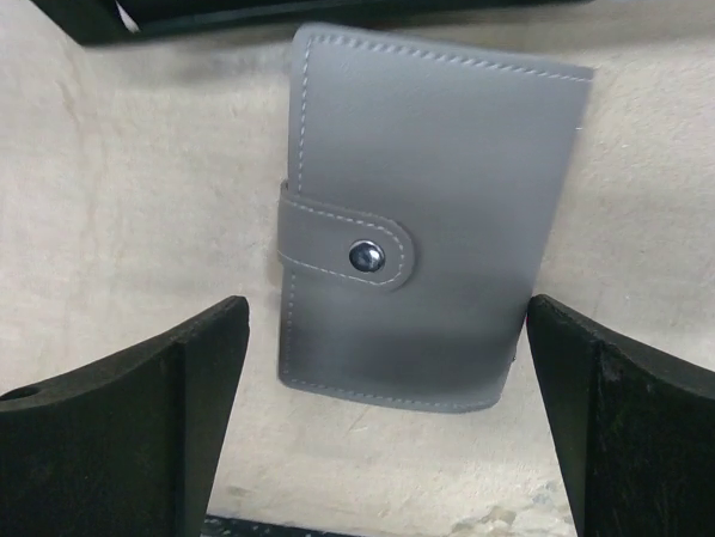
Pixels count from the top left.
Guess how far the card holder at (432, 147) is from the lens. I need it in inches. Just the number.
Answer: 4.7
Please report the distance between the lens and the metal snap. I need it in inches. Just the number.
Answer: 5.2
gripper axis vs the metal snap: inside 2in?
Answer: Yes.
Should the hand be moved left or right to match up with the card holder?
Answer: right
